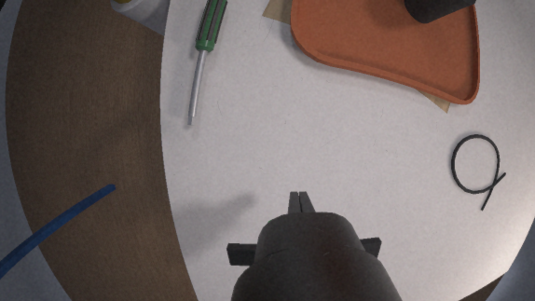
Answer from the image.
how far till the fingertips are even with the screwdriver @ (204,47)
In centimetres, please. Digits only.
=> 4.2
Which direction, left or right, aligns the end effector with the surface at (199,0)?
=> left
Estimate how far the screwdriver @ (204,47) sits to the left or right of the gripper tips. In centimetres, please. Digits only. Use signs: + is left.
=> 9.2
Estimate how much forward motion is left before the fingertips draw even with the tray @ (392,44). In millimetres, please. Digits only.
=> 65
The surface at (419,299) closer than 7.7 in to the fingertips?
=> no
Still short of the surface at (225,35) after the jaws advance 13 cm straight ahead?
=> no
